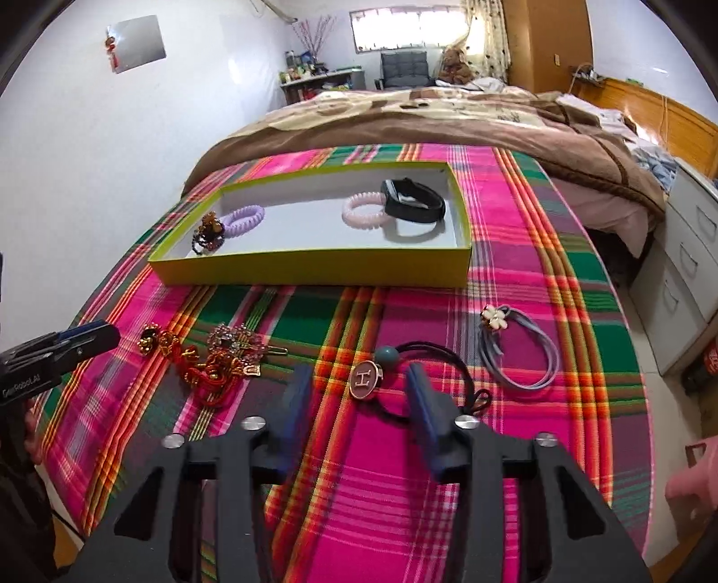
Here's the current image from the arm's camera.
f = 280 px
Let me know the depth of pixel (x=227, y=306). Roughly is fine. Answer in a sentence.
The camera is 196 mm from pixel (x=227, y=306).

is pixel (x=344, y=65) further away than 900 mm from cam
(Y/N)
Y

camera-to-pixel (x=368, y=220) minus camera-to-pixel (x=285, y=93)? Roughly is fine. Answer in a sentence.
That's about -1880 mm.

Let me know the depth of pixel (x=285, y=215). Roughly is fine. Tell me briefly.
Looks like 271 mm.

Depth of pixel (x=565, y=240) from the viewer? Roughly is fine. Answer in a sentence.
Its depth is about 187 mm.

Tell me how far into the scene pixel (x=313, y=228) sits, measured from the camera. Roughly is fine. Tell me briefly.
Depth: 244 mm.

